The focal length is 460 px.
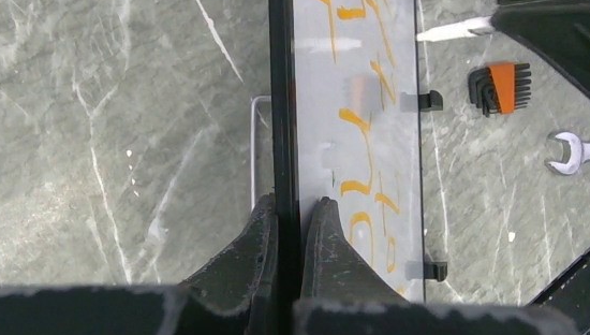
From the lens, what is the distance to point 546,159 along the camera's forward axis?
47.5 centimetres

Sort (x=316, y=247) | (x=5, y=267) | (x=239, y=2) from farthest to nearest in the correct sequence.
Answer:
1. (x=239, y=2)
2. (x=5, y=267)
3. (x=316, y=247)

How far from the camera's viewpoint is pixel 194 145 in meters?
0.359

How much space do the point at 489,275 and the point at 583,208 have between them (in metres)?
0.145

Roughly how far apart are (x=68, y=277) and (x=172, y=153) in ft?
0.366

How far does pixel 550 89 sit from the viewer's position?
0.477 m

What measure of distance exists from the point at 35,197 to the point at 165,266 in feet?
0.330

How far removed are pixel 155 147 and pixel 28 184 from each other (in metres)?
0.086

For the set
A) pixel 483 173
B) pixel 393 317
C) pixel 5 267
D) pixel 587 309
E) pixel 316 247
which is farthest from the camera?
pixel 587 309

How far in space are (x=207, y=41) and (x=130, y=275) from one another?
7.26 inches

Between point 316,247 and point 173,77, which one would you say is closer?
point 316,247

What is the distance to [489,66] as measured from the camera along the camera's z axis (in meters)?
0.442

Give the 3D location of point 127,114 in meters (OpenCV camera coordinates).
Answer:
(-0.122, -0.039, 0.343)

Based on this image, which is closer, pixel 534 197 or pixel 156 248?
pixel 156 248

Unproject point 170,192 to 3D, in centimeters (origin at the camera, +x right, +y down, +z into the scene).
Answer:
(-9.3, 1.9, 35.3)

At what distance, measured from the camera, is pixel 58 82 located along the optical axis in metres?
0.328

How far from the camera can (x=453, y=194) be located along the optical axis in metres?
0.436

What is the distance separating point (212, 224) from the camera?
0.364 m

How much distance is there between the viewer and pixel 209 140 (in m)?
0.362

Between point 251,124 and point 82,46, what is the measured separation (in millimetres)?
133

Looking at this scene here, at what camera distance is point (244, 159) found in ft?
1.217

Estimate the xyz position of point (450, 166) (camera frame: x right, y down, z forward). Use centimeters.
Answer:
(14.8, -0.1, 43.5)
